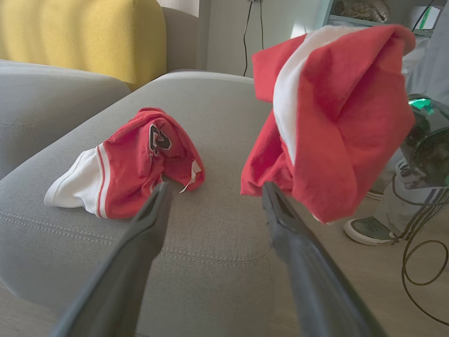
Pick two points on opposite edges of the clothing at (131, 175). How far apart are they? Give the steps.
True size: about 18.7 cm
Edge pixels: (85, 209), (187, 135)
Size in the image = sqrt((187 - 85)^2 + (209 - 135)^2) = 126 px
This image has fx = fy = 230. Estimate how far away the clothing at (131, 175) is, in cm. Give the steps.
Distance = focal length * true size / size in the image = 230 * 18.7 / 126 = 34.1 cm
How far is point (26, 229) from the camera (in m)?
0.35
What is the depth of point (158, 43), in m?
1.05
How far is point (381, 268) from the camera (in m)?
0.73
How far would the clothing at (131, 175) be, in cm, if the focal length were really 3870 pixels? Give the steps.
Distance = focal length * true size / size in the image = 3870 * 18.7 / 126 = 574.4 cm
